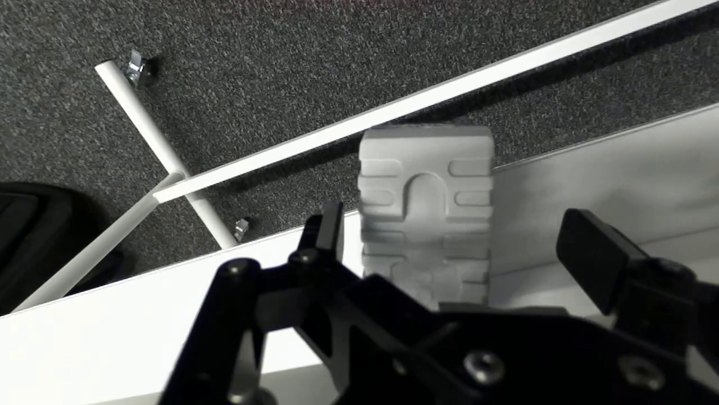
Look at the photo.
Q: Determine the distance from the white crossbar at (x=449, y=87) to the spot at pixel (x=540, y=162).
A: roughly 44.4 cm
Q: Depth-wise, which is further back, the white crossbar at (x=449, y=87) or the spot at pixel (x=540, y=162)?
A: the white crossbar at (x=449, y=87)
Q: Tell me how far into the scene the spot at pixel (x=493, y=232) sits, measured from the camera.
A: roughly 24.2 cm
